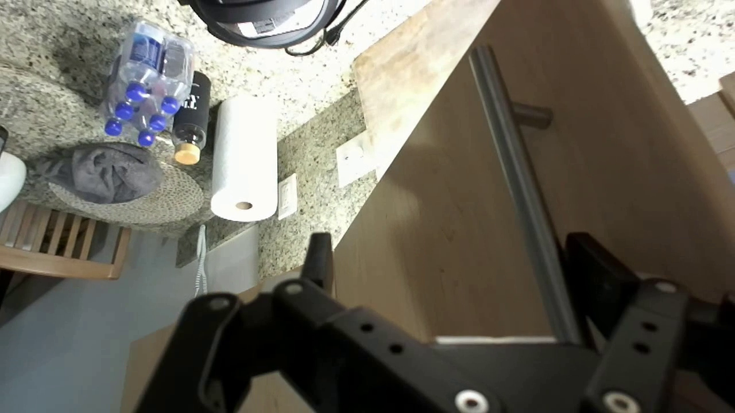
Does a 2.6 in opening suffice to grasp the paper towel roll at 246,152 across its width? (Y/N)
N
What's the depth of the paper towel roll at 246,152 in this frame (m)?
Looks like 1.014 m.
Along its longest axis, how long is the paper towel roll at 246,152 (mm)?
It measures roughly 326 mm.
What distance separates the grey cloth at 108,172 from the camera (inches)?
About 40.1 in.
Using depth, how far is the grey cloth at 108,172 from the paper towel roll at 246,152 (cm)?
Straight line: 33.8 cm.
